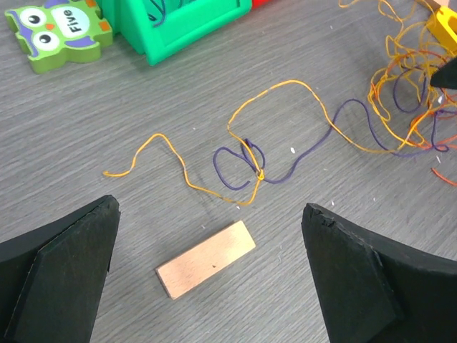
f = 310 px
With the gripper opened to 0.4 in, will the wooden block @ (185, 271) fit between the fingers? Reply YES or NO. NO
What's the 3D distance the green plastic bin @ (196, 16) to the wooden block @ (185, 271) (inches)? around 8.0 in
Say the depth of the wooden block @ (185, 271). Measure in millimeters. around 222 mm
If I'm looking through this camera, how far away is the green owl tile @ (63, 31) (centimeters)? around 24.4 cm
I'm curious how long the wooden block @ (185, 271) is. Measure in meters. around 0.074 m
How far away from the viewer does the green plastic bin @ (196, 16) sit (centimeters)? around 25.7 cm
